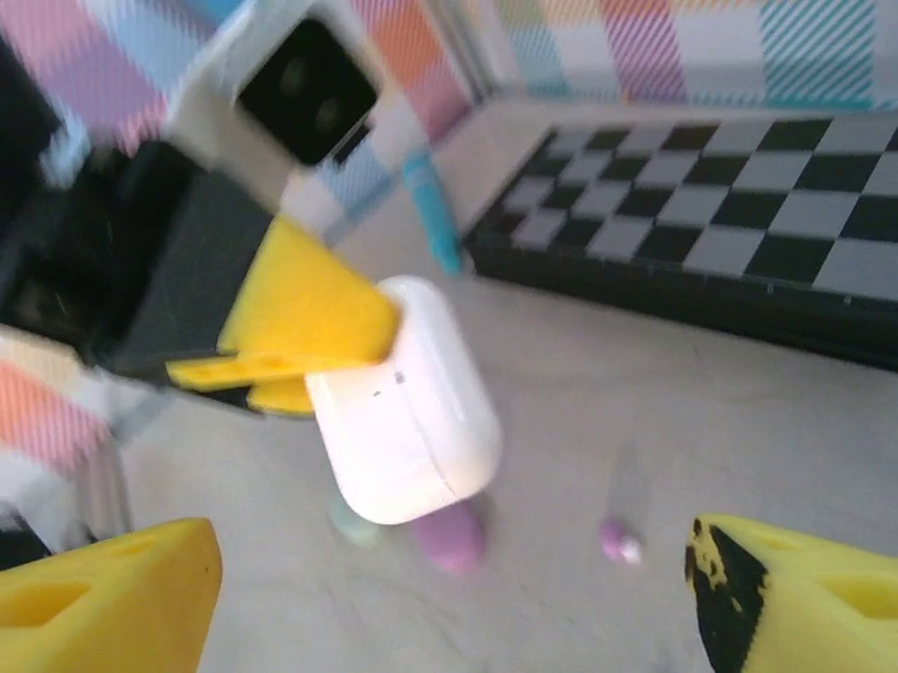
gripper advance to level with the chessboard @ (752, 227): 29 cm
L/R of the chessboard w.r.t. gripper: right
